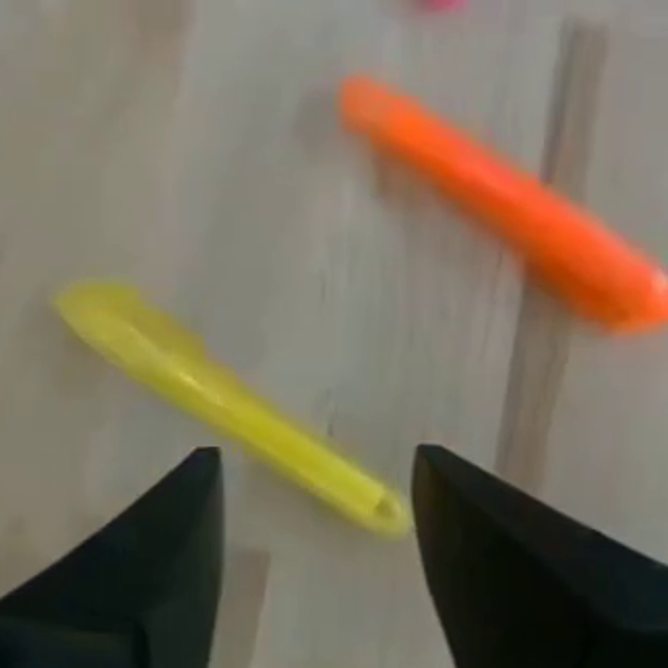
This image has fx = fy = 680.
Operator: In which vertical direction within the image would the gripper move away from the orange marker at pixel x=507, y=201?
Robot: down
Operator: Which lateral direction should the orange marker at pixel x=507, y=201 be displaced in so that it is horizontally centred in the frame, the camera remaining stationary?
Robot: left
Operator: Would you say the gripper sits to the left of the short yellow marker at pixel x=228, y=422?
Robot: no
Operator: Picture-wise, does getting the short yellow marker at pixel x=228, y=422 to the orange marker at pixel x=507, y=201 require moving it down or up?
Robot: up
